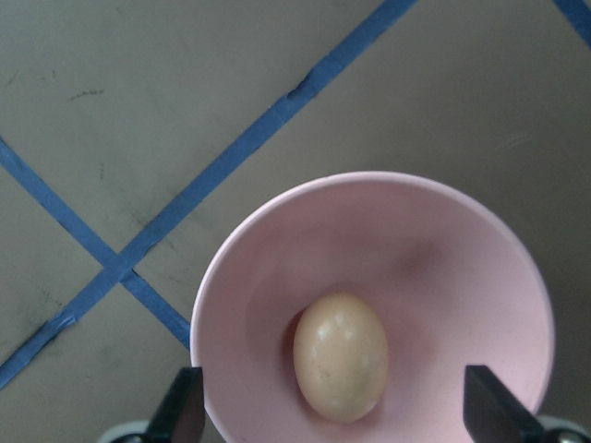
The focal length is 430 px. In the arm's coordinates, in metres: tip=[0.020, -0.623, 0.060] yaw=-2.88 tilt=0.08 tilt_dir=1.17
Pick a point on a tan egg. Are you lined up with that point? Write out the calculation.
Tan egg: at (339, 341)
Spot straight below the gripper: (329, 351)
Offset right in the picture ≈ 0.004 m
Offset up in the picture ≈ 0.003 m
Picture right, in the arm's axes = (cos(yaw), sin(yaw)) = (cos(-2.88), sin(-2.88)) = (-0.966, -0.259)
Picture up, in the arm's axes = (-sin(yaw), cos(yaw)) = (0.259, -0.966)
Move = offset right × picture right + offset up × picture up = 0.004 × (-0.966, -0.259) + 0.003 × (0.259, -0.966) = (-0.003, -0.004) m
Goal = tip + move = (0.020, -0.623) + (-0.003, -0.004) = (0.017, -0.627) m
Distance to move = √((-0.003)² + (-0.004)²) = 0.005 m
Lined up (within 0.02 m)? 0.005 < 0.02, so yes
